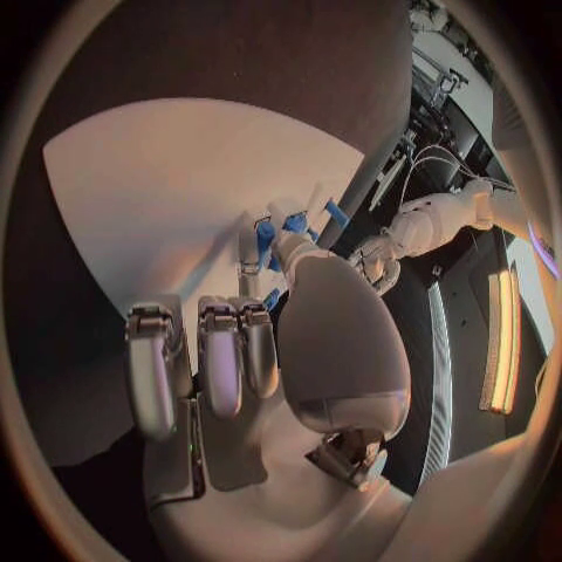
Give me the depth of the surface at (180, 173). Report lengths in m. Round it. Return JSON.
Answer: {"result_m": 0.07}
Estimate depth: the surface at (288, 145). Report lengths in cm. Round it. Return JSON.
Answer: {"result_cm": 11}
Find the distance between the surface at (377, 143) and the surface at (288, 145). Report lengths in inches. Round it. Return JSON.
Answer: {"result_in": 12}
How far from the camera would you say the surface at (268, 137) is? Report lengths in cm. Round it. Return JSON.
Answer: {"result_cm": 9}
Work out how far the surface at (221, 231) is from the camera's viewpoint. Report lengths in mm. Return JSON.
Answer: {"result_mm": 119}
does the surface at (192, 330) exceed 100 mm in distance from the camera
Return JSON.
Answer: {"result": true}
